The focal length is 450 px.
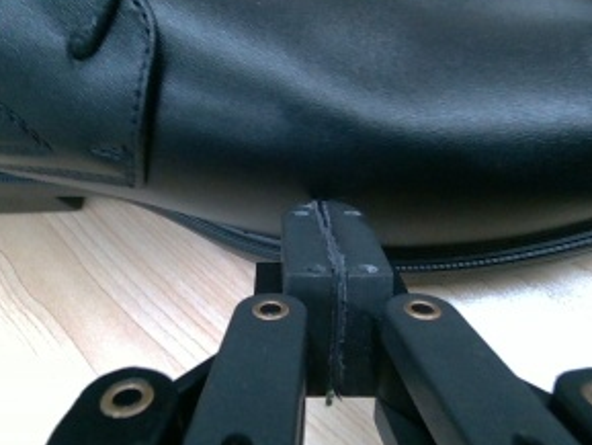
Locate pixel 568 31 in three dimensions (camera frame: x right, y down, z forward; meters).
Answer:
(0.059, -0.041, 0.096)

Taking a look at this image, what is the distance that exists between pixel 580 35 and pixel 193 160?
0.089m

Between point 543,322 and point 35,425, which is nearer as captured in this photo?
point 543,322

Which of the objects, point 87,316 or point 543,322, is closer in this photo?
point 543,322

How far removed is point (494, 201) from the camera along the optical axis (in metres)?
0.093

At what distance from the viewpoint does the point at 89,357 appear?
150mm

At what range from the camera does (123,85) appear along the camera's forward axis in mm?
97

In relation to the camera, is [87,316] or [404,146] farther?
[87,316]

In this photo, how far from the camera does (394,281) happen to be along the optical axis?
0.083 meters

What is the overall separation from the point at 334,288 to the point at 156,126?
2.21 inches

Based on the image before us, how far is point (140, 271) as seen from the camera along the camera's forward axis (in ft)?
0.520

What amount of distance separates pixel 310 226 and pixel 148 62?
50 millimetres

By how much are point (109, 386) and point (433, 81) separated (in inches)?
3.18

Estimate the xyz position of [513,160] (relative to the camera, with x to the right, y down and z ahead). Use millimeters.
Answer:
(43, -12, 89)

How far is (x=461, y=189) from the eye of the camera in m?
0.093

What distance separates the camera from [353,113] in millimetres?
92

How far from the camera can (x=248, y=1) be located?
0.331ft

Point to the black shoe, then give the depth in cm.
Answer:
(312, 93), 9.3 cm
